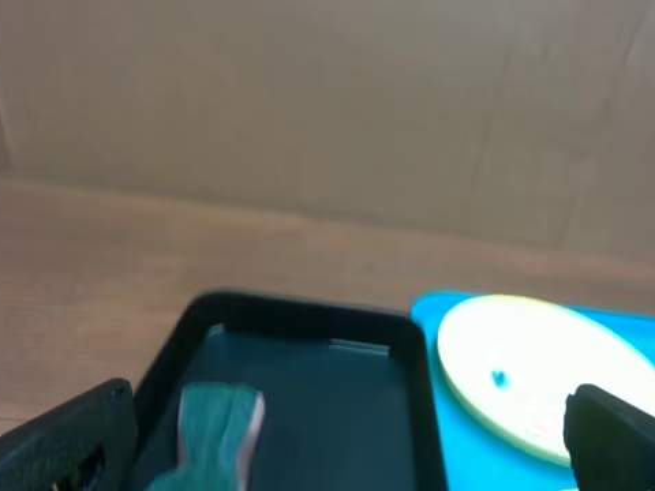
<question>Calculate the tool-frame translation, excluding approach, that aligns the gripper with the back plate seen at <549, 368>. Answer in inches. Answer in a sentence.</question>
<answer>The alignment correction needed for the back plate seen at <549, 368> in the gripper's frame is 6.8 in right and 7.6 in down.</answer>
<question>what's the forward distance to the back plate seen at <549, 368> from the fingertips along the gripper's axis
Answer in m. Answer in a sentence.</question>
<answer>Ignoring sideways offset, the back plate seen at <549, 368> is ahead of the fingertips along the tool axis by 0.230 m.</answer>
